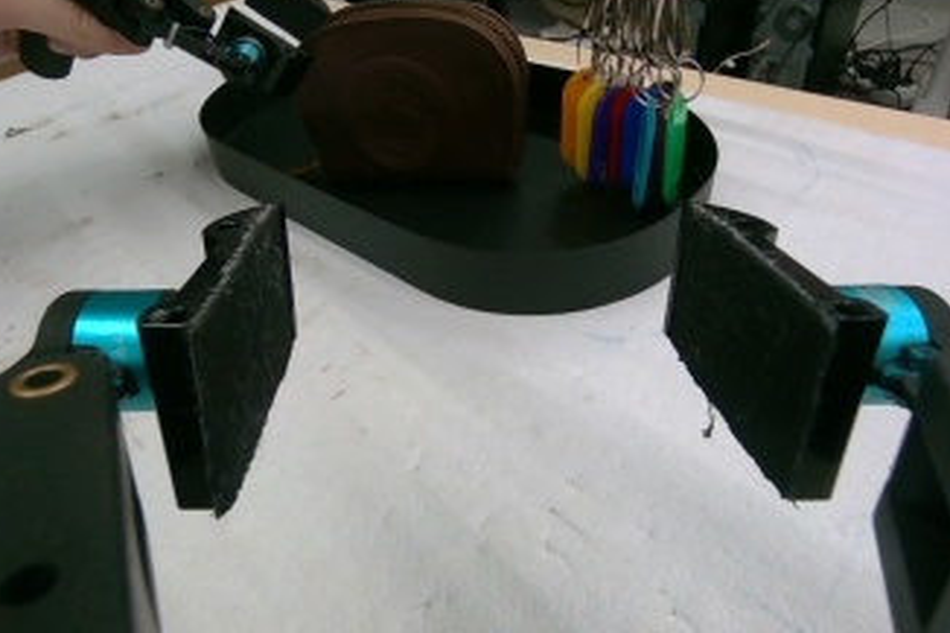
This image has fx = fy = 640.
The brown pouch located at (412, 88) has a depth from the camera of 285 mm.
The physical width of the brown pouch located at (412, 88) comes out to 106 mm.
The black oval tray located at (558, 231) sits 277 mm from the camera.
